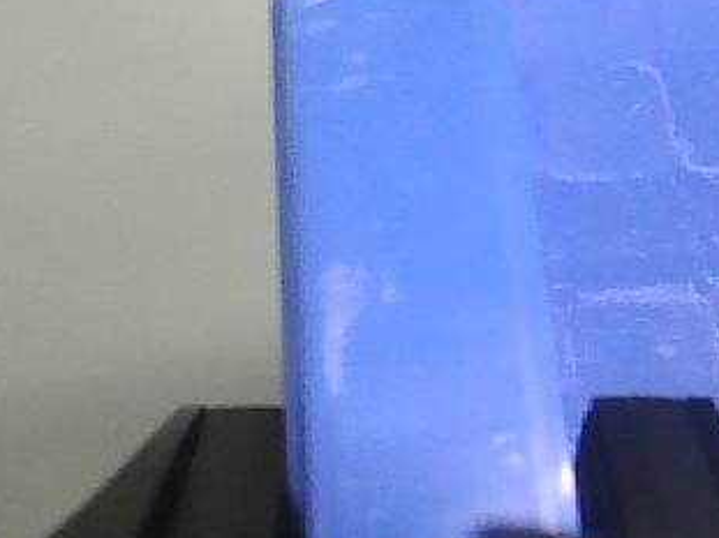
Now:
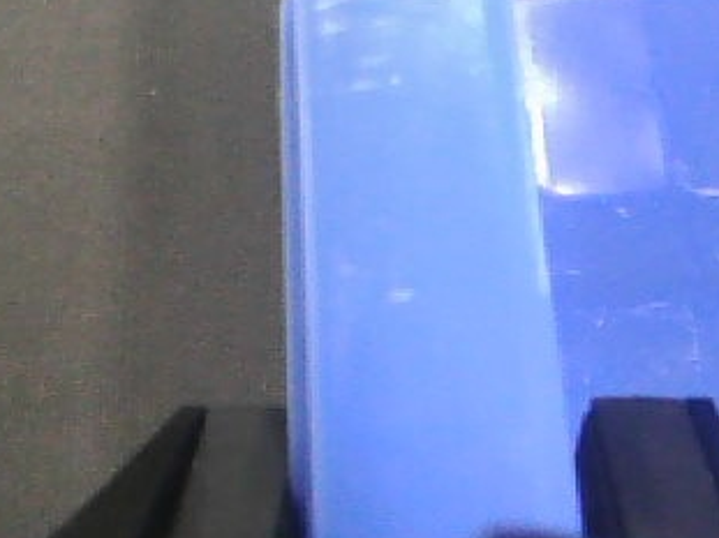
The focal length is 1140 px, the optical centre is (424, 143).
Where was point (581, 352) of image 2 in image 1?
[586, 327]
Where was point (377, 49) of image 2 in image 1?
moved
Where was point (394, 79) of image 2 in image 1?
moved
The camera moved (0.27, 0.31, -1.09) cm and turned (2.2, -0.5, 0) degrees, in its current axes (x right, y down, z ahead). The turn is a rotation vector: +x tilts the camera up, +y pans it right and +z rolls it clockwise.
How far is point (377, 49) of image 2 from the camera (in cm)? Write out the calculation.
Same point in image 1: it moved, so can't triangulate
Estimated depth ≈ 11.2 cm
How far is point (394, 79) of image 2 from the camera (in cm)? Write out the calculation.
Same point in image 1: it moved, so can't triangulate
Estimated depth ≈ 11.0 cm
